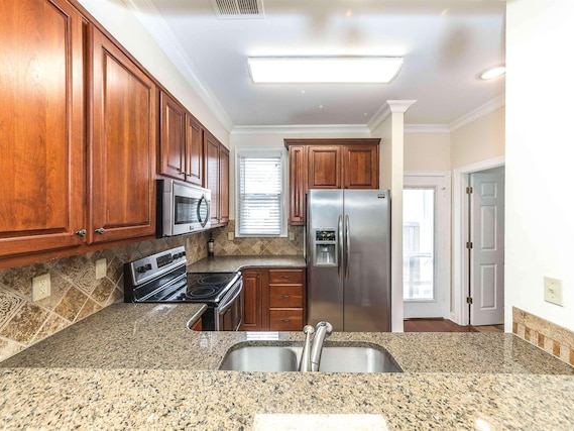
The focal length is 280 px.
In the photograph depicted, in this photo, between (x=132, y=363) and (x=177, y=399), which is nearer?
(x=177, y=399)

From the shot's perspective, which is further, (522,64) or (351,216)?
(351,216)

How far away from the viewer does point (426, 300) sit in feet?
12.8

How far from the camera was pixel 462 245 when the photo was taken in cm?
368

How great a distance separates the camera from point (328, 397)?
583 millimetres

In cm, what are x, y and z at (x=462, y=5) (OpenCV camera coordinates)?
(103, -123, 165)

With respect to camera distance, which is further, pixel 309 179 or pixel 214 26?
pixel 309 179

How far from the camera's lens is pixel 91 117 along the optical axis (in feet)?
3.62

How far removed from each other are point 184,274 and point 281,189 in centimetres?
182

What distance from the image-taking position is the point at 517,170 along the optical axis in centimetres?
120

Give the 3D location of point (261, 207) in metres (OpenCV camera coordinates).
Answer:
(-0.34, -0.11, 3.90)

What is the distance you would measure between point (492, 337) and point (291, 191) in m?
2.64

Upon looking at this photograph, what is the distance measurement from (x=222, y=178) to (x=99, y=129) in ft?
7.36

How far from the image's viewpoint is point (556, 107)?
1.04m

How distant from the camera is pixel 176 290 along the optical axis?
2.10m

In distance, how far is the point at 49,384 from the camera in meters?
0.65

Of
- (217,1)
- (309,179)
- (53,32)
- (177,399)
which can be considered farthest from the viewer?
(309,179)

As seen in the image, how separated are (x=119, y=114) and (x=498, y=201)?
4356mm

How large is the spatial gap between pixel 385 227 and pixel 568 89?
2.10 meters

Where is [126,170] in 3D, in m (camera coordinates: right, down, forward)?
(-0.77, -0.22, 1.36)

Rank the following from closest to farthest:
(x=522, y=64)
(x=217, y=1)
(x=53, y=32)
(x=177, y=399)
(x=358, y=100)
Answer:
(x=177, y=399) → (x=53, y=32) → (x=522, y=64) → (x=217, y=1) → (x=358, y=100)

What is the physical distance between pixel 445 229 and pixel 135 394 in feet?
13.3

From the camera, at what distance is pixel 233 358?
1179mm
